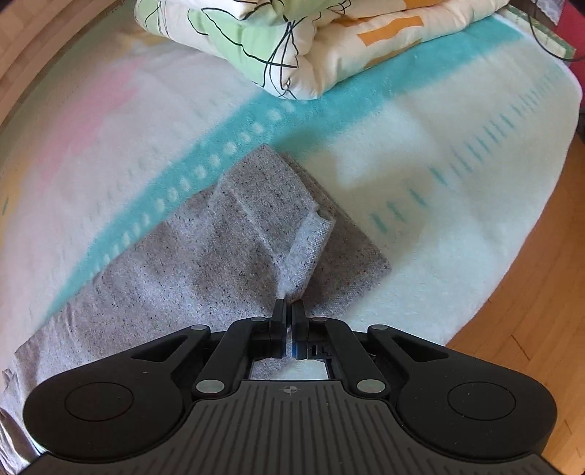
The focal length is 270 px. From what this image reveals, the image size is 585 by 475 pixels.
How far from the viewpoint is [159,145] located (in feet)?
0.917

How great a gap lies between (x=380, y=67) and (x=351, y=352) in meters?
0.286

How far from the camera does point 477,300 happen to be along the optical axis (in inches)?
6.83

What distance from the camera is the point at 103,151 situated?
0.312 meters

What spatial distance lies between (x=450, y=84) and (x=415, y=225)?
17.8cm

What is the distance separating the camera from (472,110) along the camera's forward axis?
210 mm

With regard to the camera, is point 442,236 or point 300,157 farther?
point 300,157

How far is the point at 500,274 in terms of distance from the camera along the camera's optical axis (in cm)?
17.3

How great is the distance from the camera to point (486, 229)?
0.601 ft

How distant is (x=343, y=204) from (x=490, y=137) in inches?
6.67

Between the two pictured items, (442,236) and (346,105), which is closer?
(442,236)

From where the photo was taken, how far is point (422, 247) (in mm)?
192

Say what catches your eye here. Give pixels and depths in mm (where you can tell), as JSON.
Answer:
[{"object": "hems", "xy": [314, 219]}, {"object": "pants", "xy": [227, 249]}, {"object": "folded patterned duvet", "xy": [311, 40], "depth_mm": 185}]

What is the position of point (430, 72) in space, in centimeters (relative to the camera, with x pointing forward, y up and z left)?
(22.7, 19.3, -15.4)

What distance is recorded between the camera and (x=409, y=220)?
199 mm

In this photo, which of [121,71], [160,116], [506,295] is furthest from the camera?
[121,71]

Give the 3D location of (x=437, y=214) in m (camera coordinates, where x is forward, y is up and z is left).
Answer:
(0.195, 0.027, -0.116)

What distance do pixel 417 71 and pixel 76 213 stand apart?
1.486 feet
